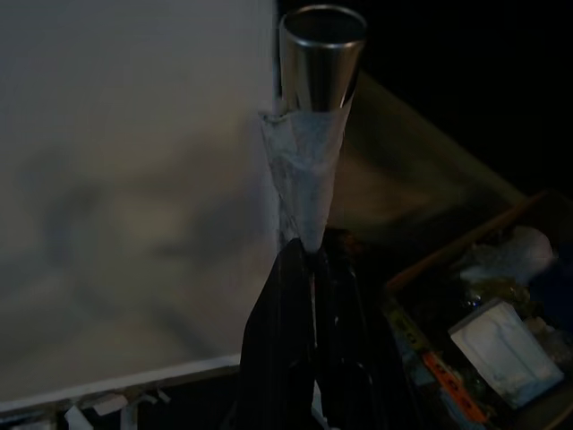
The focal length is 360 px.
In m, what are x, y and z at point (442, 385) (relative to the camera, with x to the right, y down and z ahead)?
(0.259, 0.282, 0.595)

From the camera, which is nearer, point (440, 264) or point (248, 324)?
point (248, 324)

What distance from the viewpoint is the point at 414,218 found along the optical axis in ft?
2.845

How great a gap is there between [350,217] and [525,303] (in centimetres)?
39.0

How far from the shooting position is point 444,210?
878mm

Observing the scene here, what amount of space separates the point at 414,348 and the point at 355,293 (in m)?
0.623

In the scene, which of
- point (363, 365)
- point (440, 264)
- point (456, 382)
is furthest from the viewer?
point (440, 264)

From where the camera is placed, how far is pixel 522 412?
58.0cm

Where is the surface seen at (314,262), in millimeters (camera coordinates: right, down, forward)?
(7, 11, 87)

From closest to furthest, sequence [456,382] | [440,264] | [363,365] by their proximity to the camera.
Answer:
[363,365] → [456,382] → [440,264]

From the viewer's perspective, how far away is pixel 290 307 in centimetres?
7.6

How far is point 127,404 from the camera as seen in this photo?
2.153ft

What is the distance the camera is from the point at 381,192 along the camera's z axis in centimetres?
90.1

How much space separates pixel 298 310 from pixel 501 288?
0.715 m

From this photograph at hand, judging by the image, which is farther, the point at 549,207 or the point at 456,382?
the point at 549,207

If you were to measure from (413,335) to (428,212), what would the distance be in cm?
36.2

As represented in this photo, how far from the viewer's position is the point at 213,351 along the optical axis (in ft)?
1.923

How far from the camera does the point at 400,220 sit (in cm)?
86.3

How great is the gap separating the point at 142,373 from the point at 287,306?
0.637 meters

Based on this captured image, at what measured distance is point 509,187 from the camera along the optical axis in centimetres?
91.5

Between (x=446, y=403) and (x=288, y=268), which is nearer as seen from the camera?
(x=288, y=268)

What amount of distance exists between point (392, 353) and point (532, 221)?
0.886 meters

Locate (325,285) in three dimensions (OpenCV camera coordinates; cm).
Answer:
(0.8, 1.5, 8.0)
